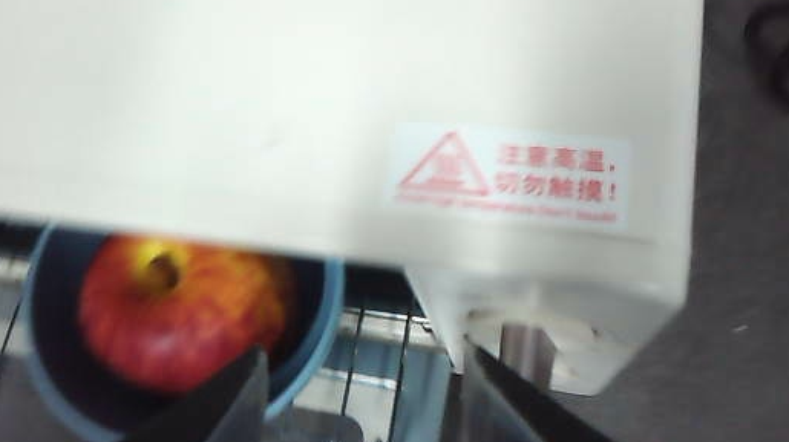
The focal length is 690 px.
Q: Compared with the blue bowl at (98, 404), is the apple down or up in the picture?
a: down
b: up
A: b
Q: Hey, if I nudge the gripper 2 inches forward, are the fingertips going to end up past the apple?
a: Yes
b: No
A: b
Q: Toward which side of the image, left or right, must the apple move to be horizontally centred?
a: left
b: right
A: b
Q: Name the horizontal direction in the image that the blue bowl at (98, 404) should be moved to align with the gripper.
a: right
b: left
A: a
